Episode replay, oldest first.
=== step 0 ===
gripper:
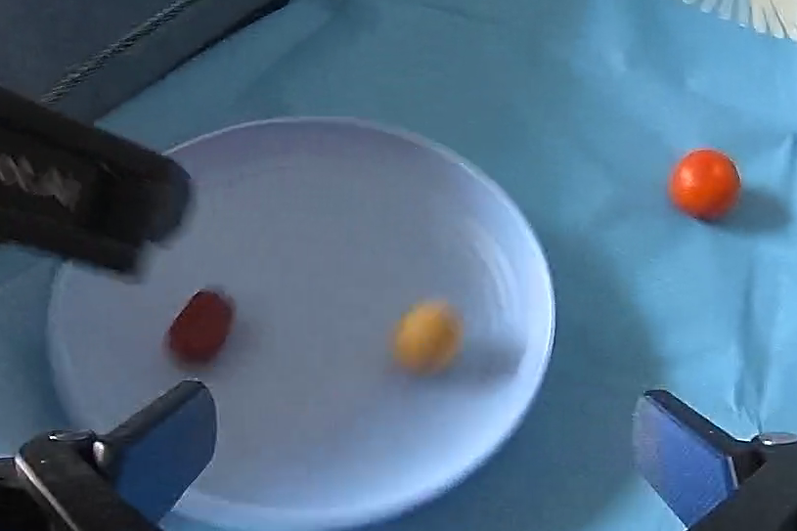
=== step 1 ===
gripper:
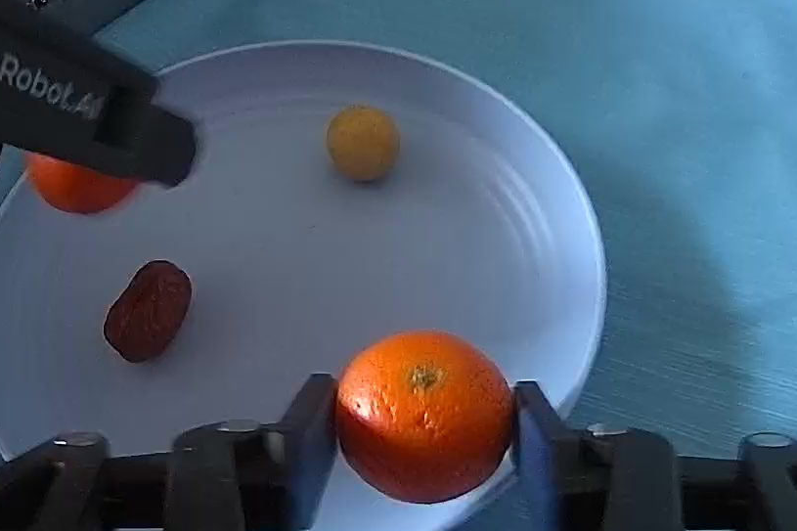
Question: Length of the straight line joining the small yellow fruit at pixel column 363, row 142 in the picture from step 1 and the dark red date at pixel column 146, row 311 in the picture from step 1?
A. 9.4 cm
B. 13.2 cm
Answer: A

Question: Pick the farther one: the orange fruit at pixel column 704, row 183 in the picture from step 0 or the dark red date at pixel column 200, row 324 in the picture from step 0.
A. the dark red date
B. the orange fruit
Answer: B

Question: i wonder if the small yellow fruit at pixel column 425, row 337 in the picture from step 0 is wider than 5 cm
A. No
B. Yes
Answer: A

